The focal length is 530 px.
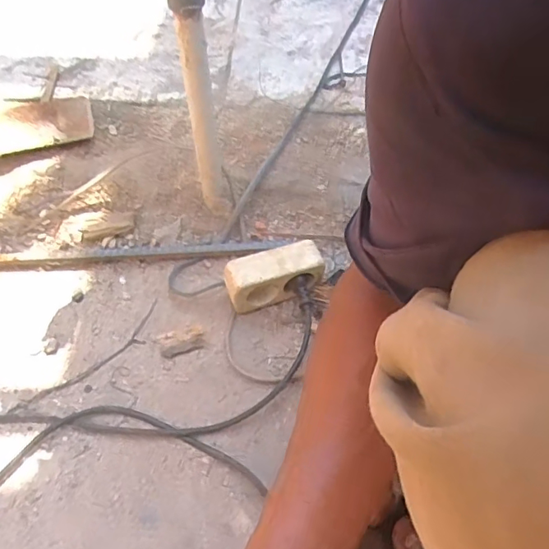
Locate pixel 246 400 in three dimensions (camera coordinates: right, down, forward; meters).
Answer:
(-0.029, 0.129, 0.539)

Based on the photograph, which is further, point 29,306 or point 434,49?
point 29,306

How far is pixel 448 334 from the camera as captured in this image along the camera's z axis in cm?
15.3

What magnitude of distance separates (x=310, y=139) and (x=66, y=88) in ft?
1.066

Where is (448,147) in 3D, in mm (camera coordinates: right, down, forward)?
(56, -41, 169)

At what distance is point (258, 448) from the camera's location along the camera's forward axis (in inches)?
20.28

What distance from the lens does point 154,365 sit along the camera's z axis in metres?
0.563

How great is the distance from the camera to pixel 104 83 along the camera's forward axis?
69.1 cm

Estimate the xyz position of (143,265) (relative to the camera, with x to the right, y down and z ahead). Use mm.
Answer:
(-155, -10, 622)

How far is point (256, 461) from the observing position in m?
0.505

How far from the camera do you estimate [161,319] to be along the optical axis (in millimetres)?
592

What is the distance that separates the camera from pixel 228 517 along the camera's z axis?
0.482 m

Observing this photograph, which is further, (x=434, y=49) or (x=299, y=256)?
(x=299, y=256)

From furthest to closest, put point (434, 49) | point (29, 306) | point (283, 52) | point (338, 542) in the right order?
point (283, 52) → point (29, 306) → point (338, 542) → point (434, 49)

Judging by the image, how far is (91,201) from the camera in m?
0.647

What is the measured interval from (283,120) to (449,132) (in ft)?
1.725

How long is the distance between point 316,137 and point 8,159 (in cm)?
38.2

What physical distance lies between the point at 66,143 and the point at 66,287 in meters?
0.182

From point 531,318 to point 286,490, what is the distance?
225 mm

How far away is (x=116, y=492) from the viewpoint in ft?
1.611

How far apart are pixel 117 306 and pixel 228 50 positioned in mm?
391

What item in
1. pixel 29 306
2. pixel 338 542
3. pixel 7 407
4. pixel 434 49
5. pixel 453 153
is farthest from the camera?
pixel 29 306

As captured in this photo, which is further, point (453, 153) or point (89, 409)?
point (89, 409)
